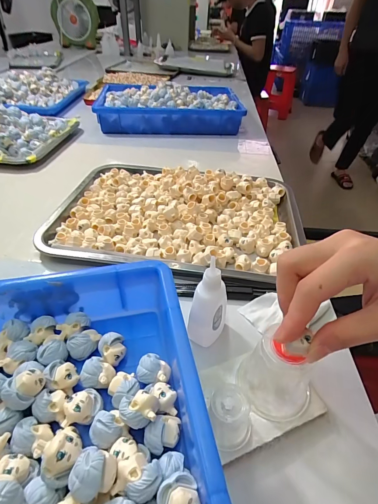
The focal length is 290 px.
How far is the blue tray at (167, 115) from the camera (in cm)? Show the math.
Edges: (91, 108), (246, 111)
Real size: about 42.6 cm
Size in pixels = sqrt((246 - 91)^2 + (111 - 108)^2) = 155 px
Depth = focal length * real size / size in pixels = 290 * 42.6 / 155 = 79.7 cm
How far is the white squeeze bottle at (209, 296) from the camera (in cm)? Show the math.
Edges: (215, 257), (193, 342)
Real size: about 7.9 cm
Size in pixels = sqrt((215 - 193)^2 + (342 - 257)^2) = 88 px
Depth = focal length * real size / size in pixels = 290 * 7.9 / 88 = 26.0 cm
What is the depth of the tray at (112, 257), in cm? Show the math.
Edges: (50, 215), (307, 242)
Real size: about 39.0 cm
Size in pixels = sqrt((307 - 50)^2 + (242 - 215)^2) = 258 px
Depth = focal length * real size / size in pixels = 290 * 39.0 / 258 = 43.8 cm
